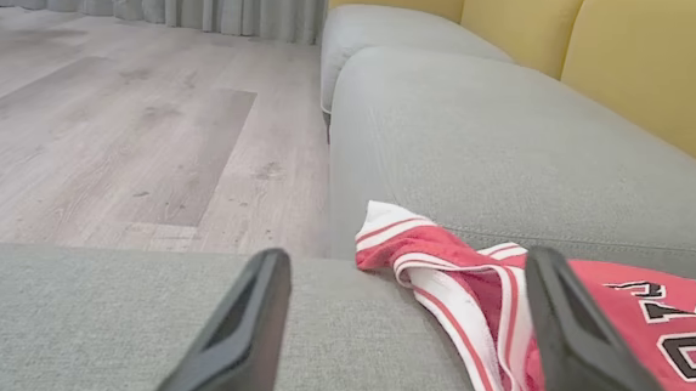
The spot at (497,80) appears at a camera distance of 47.0 in.
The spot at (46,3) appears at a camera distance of 135.7 in.
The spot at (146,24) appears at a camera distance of 133.4 in.
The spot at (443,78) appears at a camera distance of 45.0 in.
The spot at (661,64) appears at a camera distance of 44.7 in.
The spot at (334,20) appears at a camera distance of 90.8 in.
